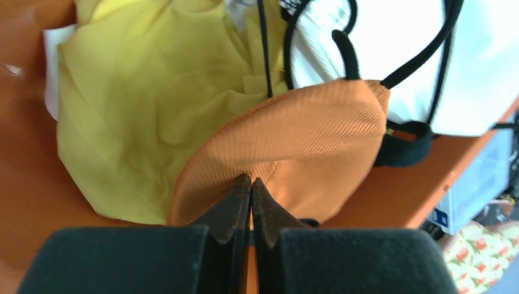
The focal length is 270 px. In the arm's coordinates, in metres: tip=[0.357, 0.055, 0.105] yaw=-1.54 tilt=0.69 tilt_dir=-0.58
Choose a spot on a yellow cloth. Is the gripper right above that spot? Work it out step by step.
Yellow cloth: pixel (163, 68)
Where the gripper would land: (233, 164)
Offset right in the picture ≈ -0.035 m
Offset up in the picture ≈ 0.059 m
Picture right, in the arm's axes = (cos(yaw), sin(yaw)) = (cos(-1.54), sin(-1.54)) = (0.031, -1.000)
Picture up, in the arm's axes = (-sin(yaw), cos(yaw)) = (1.000, 0.031)
Move = offset right × picture right + offset up × picture up = -0.035 × (0.031, -1.000) + 0.059 × (1.000, 0.031) = (0.058, 0.037) m
Target = tip + move = (0.357, 0.055) + (0.058, 0.037) = (0.415, 0.092) m
Length of the move = √(0.058² + 0.037²) = 0.069 m
Lined up (within 0.02 m)? 0.069 ≥ 0.02, so no
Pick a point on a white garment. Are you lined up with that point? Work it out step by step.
White garment: pixel (399, 24)
Where the gripper would land: (233, 164)
Offset right in the picture ≈ 0.080 m
Offset up in the picture ≈ 0.083 m
Picture right, in the arm's axes = (cos(yaw), sin(yaw)) = (cos(-1.54), sin(-1.54)) = (0.031, -1.000)
Picture up, in the arm's axes = (-sin(yaw), cos(yaw)) = (1.000, 0.031)
Move = offset right × picture right + offset up × picture up = 0.080 × (0.031, -1.000) + 0.083 × (1.000, 0.031) = (0.085, -0.077) m
Target = tip + move = (0.357, 0.055) + (0.085, -0.077) = (0.442, -0.022) m
Length of the move = √(0.085² + (-0.077)²) = 0.115 m
Lined up (within 0.02 m)? 0.115 ≥ 0.02, so no
